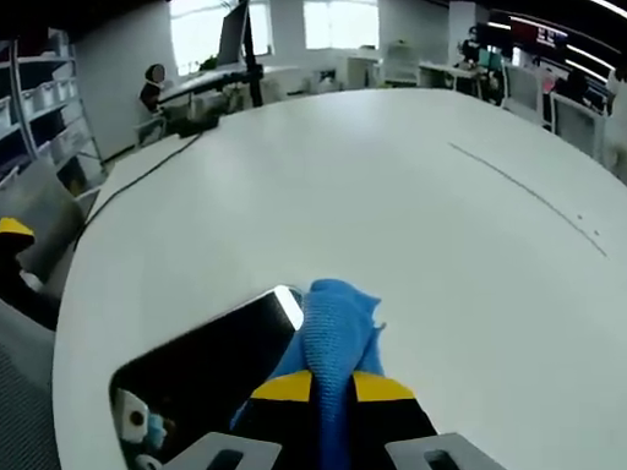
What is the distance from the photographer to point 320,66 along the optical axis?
4.064 metres

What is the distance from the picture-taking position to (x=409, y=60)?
265.3 cm

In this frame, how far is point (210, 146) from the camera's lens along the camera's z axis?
41.5 centimetres

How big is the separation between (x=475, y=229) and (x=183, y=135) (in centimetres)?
56.1

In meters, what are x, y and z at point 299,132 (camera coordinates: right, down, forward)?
(-0.024, -0.171, 0.408)

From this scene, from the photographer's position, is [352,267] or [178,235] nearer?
[352,267]

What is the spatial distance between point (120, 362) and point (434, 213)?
0.287 m

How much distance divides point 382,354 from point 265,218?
6.11 inches

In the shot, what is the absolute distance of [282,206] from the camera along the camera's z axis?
245 mm

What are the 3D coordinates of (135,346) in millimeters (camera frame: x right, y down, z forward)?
(-128, 75, 139)

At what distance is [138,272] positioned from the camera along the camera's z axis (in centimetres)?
19.5

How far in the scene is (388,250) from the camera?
0.190 m

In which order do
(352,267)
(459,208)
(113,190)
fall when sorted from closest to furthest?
(352,267)
(459,208)
(113,190)

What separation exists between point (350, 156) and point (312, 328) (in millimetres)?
259

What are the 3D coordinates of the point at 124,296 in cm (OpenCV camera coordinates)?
(-16.4, 4.8, 17.4)

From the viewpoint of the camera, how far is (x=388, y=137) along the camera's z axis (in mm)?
372

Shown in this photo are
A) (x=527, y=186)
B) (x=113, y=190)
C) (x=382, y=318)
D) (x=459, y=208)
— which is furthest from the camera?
(x=113, y=190)

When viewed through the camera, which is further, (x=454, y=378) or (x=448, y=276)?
(x=448, y=276)

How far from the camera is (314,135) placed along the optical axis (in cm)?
39.0

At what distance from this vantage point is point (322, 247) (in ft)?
0.648

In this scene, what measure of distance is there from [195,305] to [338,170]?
0.209 metres

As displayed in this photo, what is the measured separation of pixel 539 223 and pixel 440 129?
10.94 inches
